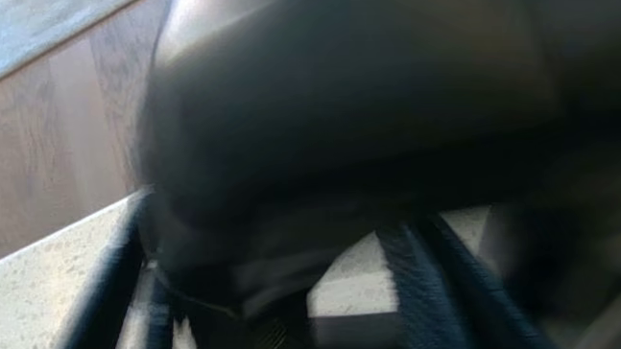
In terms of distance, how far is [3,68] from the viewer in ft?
5.643

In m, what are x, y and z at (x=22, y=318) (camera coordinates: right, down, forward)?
(-0.145, 0.072, 0.293)

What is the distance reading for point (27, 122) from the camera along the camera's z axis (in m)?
1.609

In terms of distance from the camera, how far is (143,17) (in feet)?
5.362

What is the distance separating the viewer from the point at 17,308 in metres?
0.296

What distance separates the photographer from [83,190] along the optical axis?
146.0 cm

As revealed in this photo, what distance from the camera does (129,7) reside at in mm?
1672

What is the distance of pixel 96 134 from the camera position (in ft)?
4.982

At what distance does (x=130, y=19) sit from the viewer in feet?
5.419

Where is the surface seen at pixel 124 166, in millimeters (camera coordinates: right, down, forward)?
(-449, -20, 1454)

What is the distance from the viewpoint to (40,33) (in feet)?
5.700
